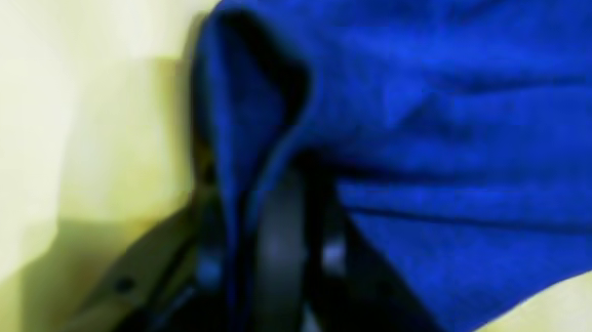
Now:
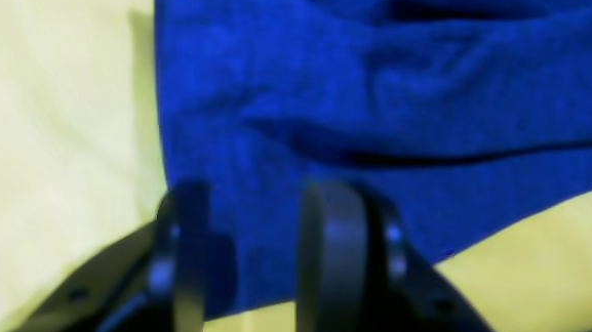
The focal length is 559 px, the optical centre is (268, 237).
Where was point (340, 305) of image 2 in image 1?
on the gripper
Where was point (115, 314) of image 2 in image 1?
on the gripper
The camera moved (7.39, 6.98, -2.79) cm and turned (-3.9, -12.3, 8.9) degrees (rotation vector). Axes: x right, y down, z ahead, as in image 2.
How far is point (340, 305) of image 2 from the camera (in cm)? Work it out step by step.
Same point in image 1: it moves with the camera, so can't triangulate
Depth by eye ≈ 9.1 cm
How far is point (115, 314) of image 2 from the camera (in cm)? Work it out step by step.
Same point in image 1: it moves with the camera, so can't triangulate
Depth by eye ≈ 8.4 cm
